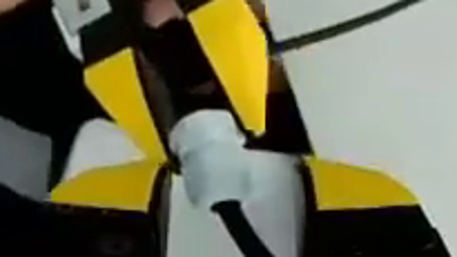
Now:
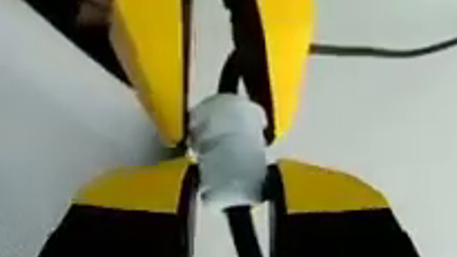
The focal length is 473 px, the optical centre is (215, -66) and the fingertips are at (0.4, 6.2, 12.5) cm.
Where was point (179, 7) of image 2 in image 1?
[133, 63]
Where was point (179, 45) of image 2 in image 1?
[140, 93]
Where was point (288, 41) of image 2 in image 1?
[229, 42]
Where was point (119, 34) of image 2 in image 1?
[105, 109]
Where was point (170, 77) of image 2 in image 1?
[140, 121]
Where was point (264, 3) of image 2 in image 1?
[197, 22]
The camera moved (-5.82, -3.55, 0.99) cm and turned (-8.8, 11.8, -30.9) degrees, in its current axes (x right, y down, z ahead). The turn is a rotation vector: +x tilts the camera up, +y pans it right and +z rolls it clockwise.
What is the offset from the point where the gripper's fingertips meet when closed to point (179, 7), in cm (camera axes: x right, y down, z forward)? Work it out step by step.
Match in image 1: (133, 63)
Lens distortion: small
With the camera's turn undone = (133, 63) rotated by (8.8, -11.8, 30.9) degrees = (-4, -92)
Disparity in x = -4 - 179 = -183 px
Pixels from centre = -4 - 215 = -219 px
Depth = (focal length · move right - pixels from centre · move ahead) / disparity = (473 · (-5.82) - (-219) · 0.99) / (-183) = (-2752.86 - (-216.81)) / (-183) = -2536.05 / (-183) = 13.9 cm
Right of the camera = (x - centre x) · depth / focal length = (179 - 215) · 13.9 / 473 = -1.1 cm
Down from the camera = (y - centre y) · depth / focal length = (7 - (-66)) · 13.9 / 473 = 2.1 cm
From the fingertips = (right, down, depth) - fingertips = (-1.1, 2.1, 13.9) - (0.4, 6.2, 12.5) = (-1.5, -4.1, 1.4) cm
Is that point where the fingertips would close? no
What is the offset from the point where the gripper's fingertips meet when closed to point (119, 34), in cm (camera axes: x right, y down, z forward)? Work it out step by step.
Match in image 1: (105, 109)
Lens distortion: significant, but it mostly cancels in the depth
With the camera's turn undone = (105, 109) rotated by (8.8, -11.8, 30.9) degrees = (-56, -66)
Disparity in x = -56 - 119 = -175 px
Pixels from centre = -56 - 215 = -271 px
Depth = (focal length · move right - pixels from centre · move ahead) / disparity = (473 · (-5.82) - (-271) · 0.99) / (-175) = (-2752.86 - (-268.29)) / (-175) = -2484.57 / (-175) = 14.2 cm
Right of the camera ≈ -3.0 cm
Down from the camera ≈ 3.1 cm
From the fingertips = (right, down, depth) - fingertips = (-3.0, 3.1, 14.2) - (0.4, 6.2, 12.5) = (-3.4, -3.1, 1.7) cm
Is that point where the fingertips would close? no
